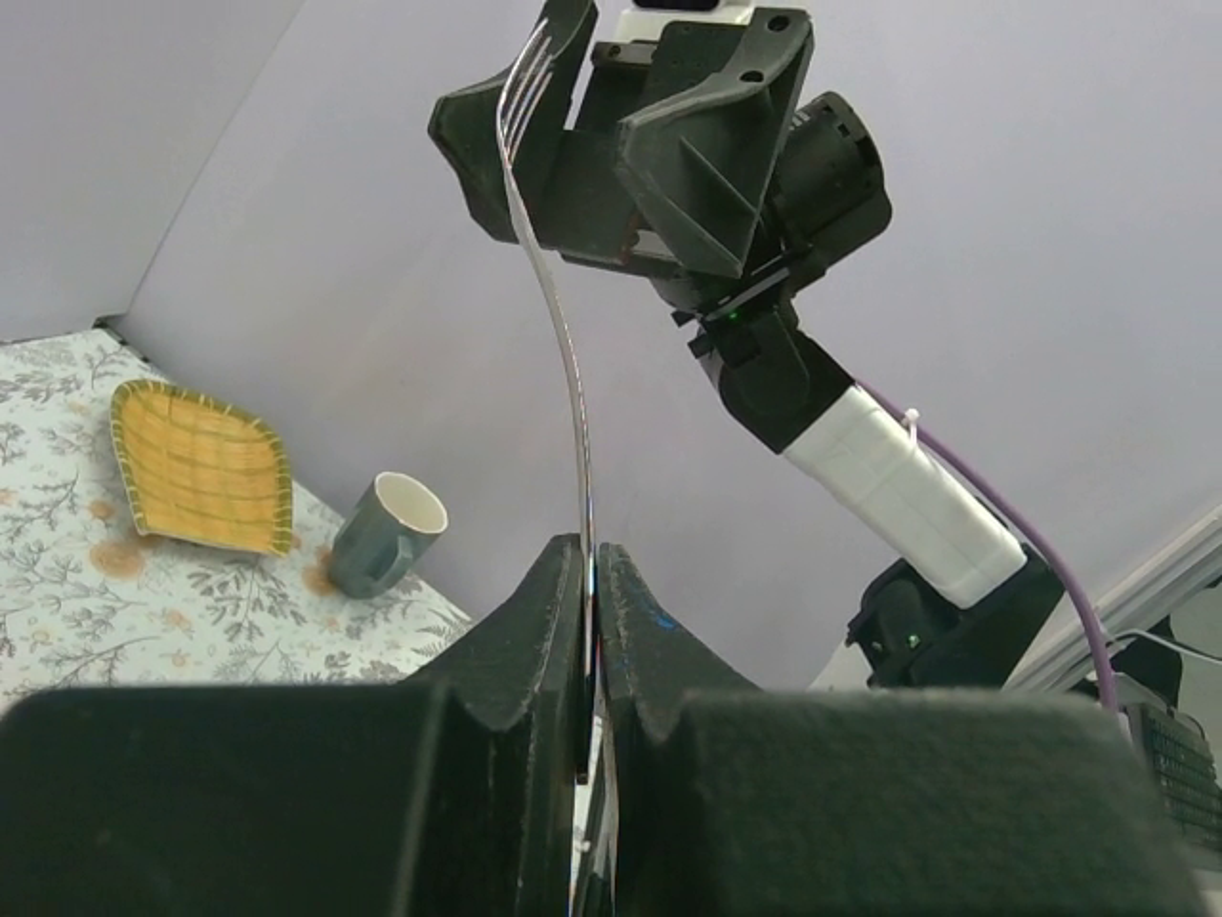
How broad is the grey mug near (382, 533)? No need to be exact.
approximately 3 inches
The grey mug near (382, 533): how long? No need to be exact.
approximately 5 inches
